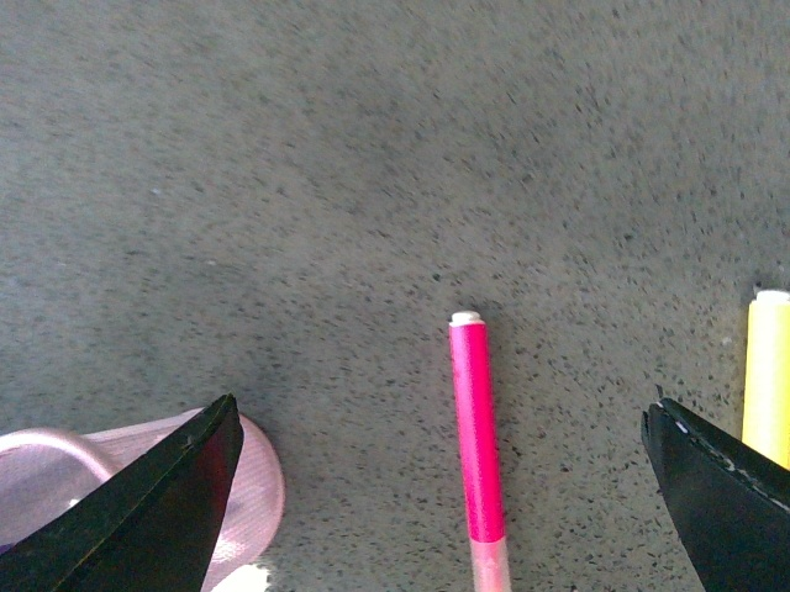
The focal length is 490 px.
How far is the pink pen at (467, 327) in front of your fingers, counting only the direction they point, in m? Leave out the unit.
0.106
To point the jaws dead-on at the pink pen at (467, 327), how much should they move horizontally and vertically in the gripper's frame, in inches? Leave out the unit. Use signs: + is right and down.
(0.9, 1.9)
